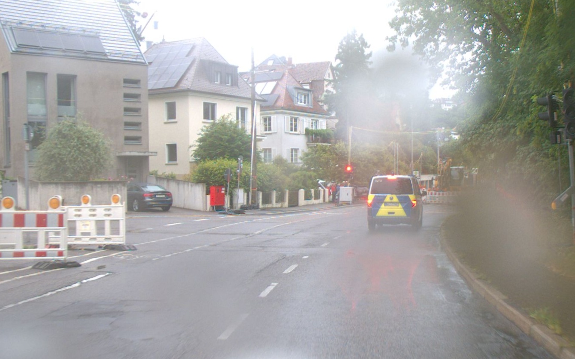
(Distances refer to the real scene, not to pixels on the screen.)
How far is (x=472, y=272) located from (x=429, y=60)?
70.7 ft

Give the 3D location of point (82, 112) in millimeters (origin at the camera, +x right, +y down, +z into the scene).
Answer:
(-11796, -3692, 40899)

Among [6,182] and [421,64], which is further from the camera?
[6,182]

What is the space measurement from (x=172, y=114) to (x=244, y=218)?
22836 millimetres

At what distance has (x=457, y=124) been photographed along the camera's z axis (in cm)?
2337

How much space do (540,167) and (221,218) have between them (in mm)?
17573

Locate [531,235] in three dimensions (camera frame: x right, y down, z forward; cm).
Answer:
(541, 119, 1502)

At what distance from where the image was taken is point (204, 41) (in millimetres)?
56235

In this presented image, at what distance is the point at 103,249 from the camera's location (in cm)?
1723

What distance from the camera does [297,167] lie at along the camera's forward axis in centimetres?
6398

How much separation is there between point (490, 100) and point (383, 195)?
4873mm

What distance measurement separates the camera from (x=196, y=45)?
56057mm

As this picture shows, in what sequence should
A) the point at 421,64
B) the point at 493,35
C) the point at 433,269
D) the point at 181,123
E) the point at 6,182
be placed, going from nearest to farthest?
1. the point at 433,269
2. the point at 493,35
3. the point at 421,64
4. the point at 6,182
5. the point at 181,123

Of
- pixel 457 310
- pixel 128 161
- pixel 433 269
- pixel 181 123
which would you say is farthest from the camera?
pixel 181 123

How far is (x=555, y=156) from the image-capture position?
55.0ft

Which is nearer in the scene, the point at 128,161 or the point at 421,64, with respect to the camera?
the point at 421,64

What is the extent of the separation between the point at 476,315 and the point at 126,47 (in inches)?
1513

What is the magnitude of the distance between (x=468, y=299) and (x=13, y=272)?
27.7 feet

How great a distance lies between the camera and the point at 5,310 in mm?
8927

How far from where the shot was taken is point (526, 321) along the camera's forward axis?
7420 millimetres

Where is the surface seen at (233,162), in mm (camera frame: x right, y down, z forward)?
(-3032, -919, 39648)

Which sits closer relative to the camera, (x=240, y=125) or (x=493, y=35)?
(x=493, y=35)

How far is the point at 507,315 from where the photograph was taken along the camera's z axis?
815 cm
